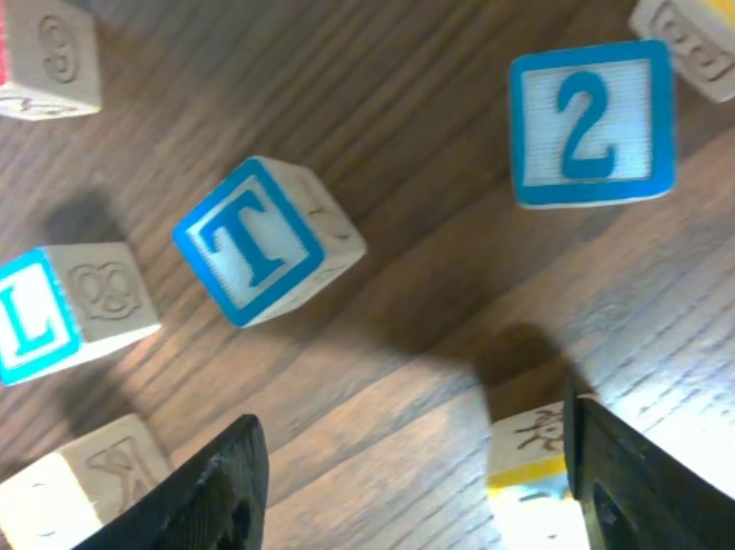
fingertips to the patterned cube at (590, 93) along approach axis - 31mm
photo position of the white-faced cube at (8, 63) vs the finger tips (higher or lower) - Higher
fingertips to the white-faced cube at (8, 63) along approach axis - 65mm
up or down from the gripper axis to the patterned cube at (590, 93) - Up
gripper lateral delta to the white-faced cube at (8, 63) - Left 103mm
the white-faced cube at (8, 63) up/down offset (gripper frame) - Up 67mm
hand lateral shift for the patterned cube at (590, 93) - Right 36mm
